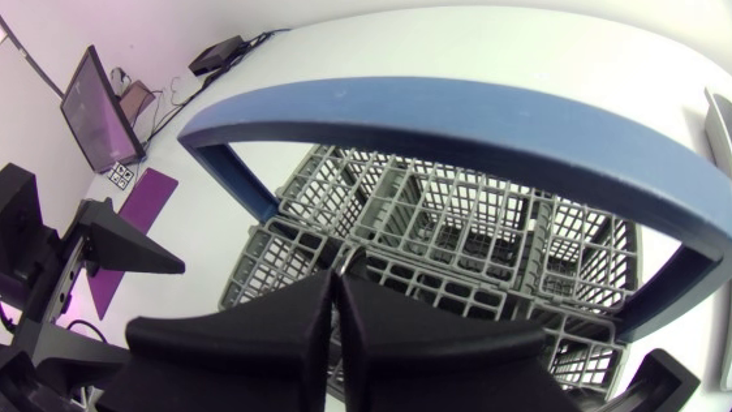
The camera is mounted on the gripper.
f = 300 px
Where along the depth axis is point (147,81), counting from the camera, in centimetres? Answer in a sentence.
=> The camera is separated from point (147,81) by 146.8 cm.
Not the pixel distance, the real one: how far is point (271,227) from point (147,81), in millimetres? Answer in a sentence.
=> The real-world distance between point (271,227) and point (147,81) is approximately 2068 mm.
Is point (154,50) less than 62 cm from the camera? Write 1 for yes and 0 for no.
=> 0
